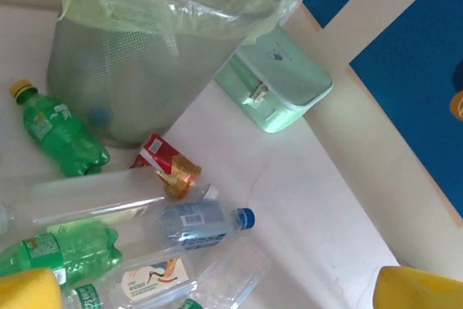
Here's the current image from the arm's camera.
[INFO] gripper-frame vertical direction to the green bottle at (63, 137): Down
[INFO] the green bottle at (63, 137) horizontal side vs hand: Left
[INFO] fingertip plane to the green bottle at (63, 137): 0.363 metres
